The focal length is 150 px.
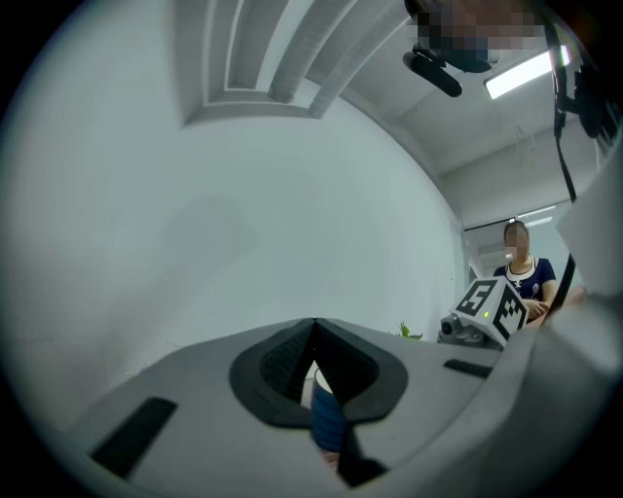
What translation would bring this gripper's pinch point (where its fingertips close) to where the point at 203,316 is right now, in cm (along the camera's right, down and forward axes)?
(-30.5, 13.2, 21.1)

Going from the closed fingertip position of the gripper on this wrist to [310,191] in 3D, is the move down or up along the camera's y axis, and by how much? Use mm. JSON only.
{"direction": "up", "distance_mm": 272}

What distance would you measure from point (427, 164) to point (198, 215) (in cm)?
289.3

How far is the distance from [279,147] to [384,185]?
2.068 feet

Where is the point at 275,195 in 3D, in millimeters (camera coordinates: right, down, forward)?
(-128, -182, 473)

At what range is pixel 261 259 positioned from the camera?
1.383 ft

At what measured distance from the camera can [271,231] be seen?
1.467 ft

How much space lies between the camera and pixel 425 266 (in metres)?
0.889

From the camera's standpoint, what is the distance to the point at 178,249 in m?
0.317

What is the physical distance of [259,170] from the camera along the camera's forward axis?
458 mm

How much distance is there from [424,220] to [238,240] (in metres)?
1.281

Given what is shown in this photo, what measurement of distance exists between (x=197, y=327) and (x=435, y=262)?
149.0 cm

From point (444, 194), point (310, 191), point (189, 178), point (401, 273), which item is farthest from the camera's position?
point (444, 194)

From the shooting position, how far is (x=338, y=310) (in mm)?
512

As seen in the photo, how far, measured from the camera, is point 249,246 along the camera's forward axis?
411mm

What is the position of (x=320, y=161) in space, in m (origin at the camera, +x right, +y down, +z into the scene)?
(0.031, -0.381, 0.588)

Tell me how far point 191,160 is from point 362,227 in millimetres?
707

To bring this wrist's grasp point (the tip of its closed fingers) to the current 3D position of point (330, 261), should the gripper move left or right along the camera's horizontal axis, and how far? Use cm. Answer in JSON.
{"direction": "right", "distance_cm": 5.3}

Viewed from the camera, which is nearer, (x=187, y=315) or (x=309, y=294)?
(x=187, y=315)

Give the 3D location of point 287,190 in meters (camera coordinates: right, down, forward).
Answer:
(-0.092, -0.208, 0.495)

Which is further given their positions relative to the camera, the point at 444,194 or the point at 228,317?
the point at 444,194

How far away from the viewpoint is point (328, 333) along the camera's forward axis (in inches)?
3.44

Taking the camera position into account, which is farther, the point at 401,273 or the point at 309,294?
the point at 401,273

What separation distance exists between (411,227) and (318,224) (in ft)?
2.324

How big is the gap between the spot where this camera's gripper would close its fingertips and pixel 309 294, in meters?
0.376

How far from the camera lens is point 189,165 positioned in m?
0.350

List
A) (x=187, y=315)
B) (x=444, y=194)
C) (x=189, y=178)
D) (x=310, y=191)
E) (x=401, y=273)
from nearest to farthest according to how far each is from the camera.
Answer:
1. (x=187, y=315)
2. (x=189, y=178)
3. (x=310, y=191)
4. (x=401, y=273)
5. (x=444, y=194)
